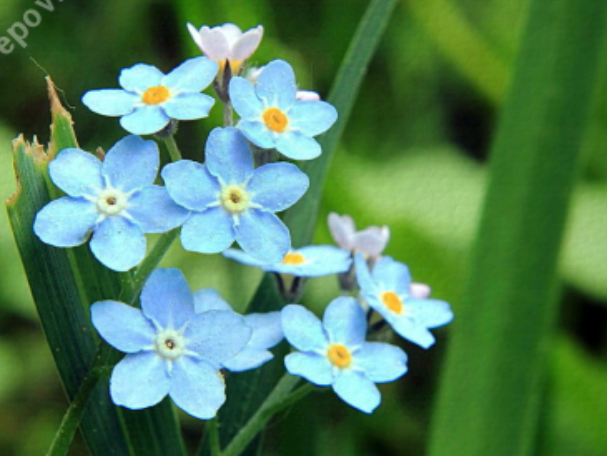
Question: Can you tell how far the small blue flower near (170, 346) is from the camera, in centimetres? Return JSON.
Answer: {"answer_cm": 6.7}

Question: Estimate the distance between the camera and the flower bunch near (225, 220). Answer in centimetres. Return JSON.
Answer: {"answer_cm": 6.7}

Question: What gripper opening do I need for the flower bunch near (225, 220), in centimetres? Return JSON.
Answer: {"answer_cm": 2.3}

Question: How far does the camera sit from the blue petal near (123, 327), in centimetres? Return JSON.
Answer: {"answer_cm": 6.7}

